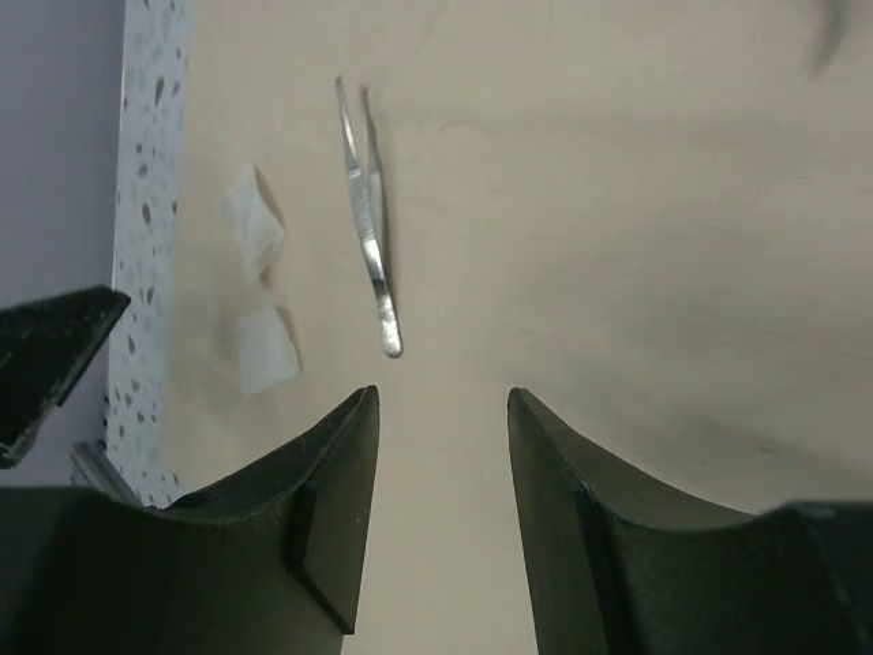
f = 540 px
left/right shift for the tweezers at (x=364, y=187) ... 4.1 centimeters left
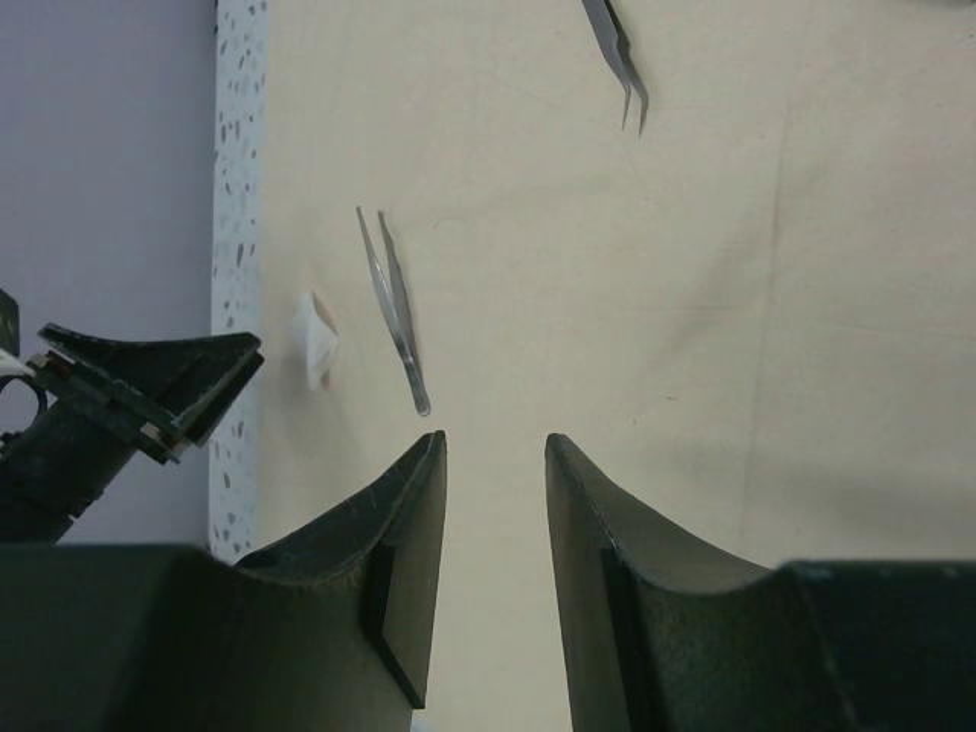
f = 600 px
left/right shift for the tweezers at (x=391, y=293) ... 6.7 centimeters left
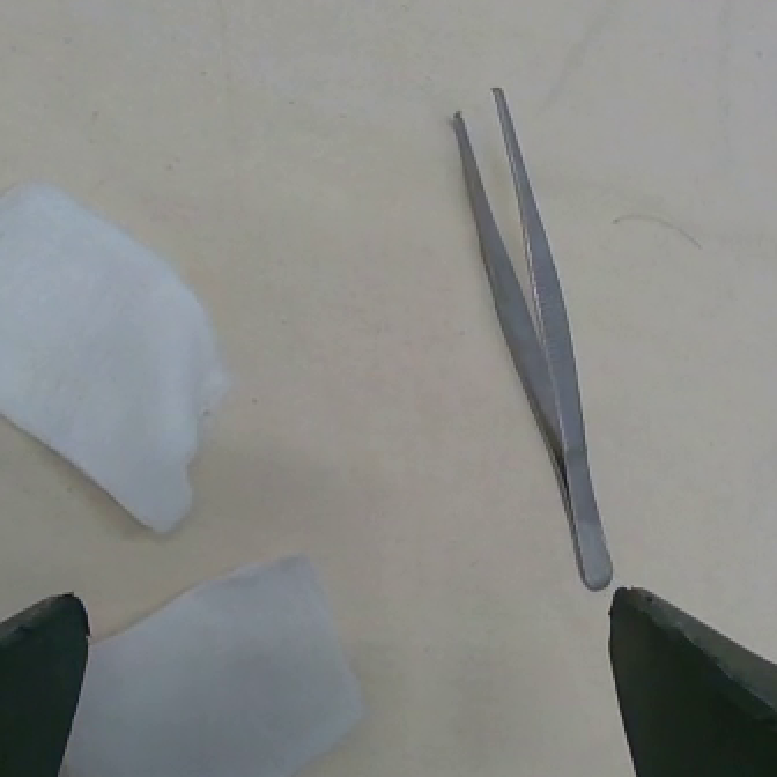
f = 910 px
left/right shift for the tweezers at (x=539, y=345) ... 4.7 centimeters right
